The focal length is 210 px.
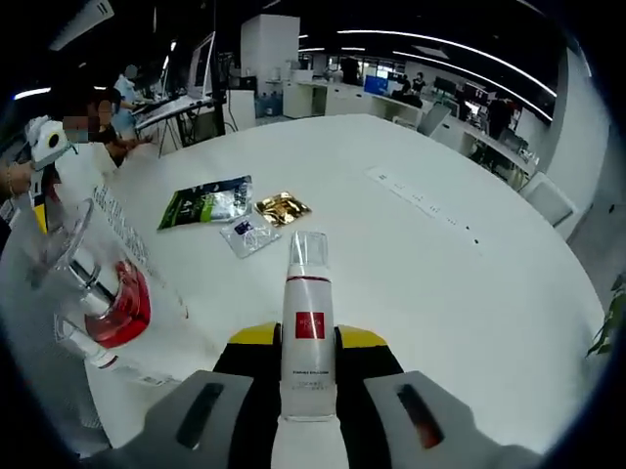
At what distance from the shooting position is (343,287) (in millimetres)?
219

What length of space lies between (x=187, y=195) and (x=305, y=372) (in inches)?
14.20

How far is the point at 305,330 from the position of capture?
0.10 metres

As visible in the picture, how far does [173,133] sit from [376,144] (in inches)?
66.41

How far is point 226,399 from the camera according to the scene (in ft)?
0.15

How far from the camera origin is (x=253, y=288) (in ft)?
0.70

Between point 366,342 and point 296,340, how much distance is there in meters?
0.03

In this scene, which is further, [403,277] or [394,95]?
[394,95]

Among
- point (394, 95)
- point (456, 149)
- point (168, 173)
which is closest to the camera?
point (168, 173)

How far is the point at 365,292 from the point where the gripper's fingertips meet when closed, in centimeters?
10.1

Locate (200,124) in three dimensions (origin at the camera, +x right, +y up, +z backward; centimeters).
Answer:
(-109.9, 111.6, -164.9)

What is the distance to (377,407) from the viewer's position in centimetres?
4.4

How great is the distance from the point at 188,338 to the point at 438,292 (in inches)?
11.32

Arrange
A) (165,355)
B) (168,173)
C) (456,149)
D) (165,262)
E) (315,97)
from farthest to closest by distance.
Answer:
1. (315,97)
2. (456,149)
3. (168,173)
4. (165,262)
5. (165,355)

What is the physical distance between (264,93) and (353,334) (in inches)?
171.68

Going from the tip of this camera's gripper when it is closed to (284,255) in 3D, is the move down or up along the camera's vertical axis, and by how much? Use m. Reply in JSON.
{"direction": "up", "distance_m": 0.031}

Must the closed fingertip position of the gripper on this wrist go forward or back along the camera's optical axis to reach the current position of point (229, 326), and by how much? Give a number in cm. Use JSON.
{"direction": "forward", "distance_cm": 5.1}

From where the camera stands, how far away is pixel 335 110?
2477mm

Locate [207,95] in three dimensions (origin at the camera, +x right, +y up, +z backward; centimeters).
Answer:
(-33.8, 46.8, -51.0)

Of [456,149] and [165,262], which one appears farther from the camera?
[456,149]

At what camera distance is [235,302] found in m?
0.20

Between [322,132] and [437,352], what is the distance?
0.64 meters

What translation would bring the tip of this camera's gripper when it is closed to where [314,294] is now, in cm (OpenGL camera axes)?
(-0.9, 2.2, 1.5)

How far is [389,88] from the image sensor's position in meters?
2.06

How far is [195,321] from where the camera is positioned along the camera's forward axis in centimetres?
17.7

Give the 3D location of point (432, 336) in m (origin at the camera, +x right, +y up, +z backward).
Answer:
(0.132, -0.109, -0.174)
